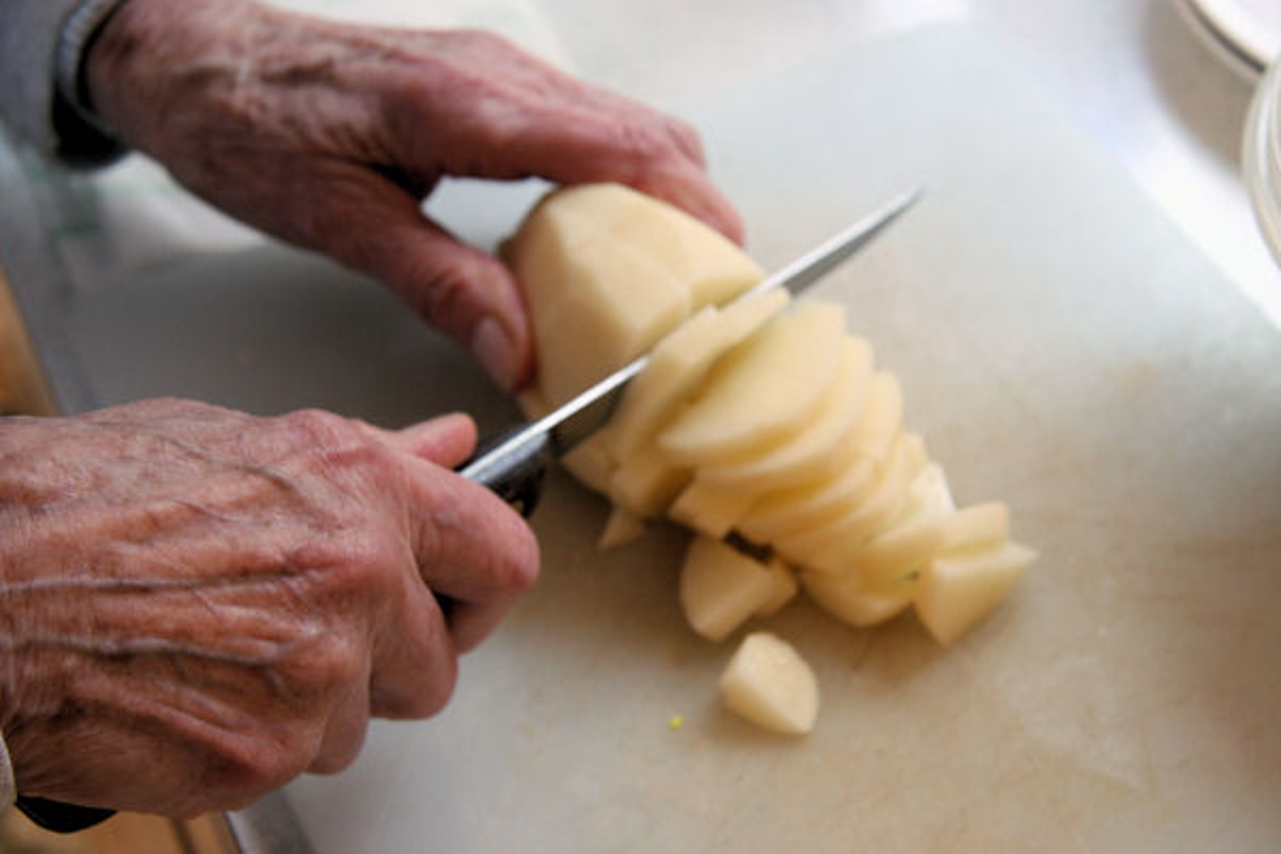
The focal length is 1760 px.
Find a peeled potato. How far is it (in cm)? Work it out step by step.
Position in the image: (748, 438)
Edges: (539, 208), (944, 643)
Size in the image = sqrt((944 - 539)**2 + (643 - 208)**2) = 594 px
Actual size ~ 13.1 cm
Depth = focal length * actual size / size in the image = 1760 * 13.1 / 594 = 38.8 cm
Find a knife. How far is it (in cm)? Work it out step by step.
Position in the image: (601, 400)
Edges: (477, 481), (921, 191)
Size in the image = sqrt((921 - 477)**2 + (481 - 191)**2) = 530 px
Actual size ~ 11.0 cm
Depth = focal length * actual size / size in the image = 1760 * 11.0 / 530 = 36.5 cm
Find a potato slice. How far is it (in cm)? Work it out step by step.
Position in the image: (761, 389)
Edges: (675, 462), (844, 314)
Size in the image = sqrt((844 - 675)**2 + (462 - 314)**2) = 225 px
Actual size ~ 4.9 cm
Depth = focal length * actual size / size in the image = 1760 * 4.9 / 225 = 38.3 cm
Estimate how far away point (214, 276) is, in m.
0.454
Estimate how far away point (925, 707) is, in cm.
37.6
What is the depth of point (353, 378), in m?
0.436
